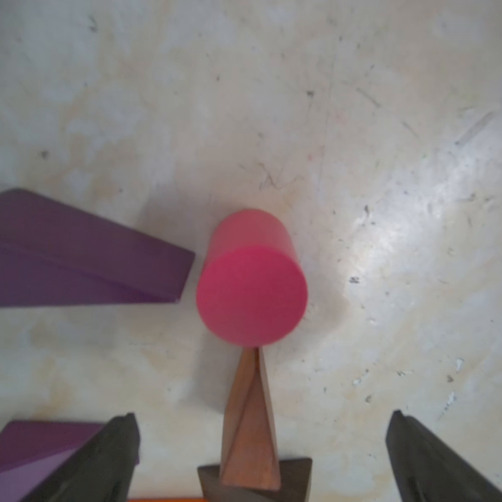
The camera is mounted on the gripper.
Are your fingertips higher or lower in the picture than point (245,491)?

higher

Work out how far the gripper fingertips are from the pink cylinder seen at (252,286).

approx. 0.051 meters

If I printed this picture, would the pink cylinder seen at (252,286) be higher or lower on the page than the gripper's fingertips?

higher

